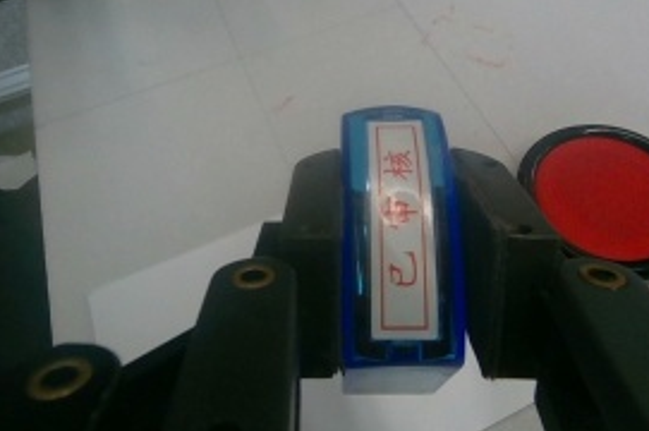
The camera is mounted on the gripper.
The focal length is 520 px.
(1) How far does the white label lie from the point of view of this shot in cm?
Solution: about 8.5 cm
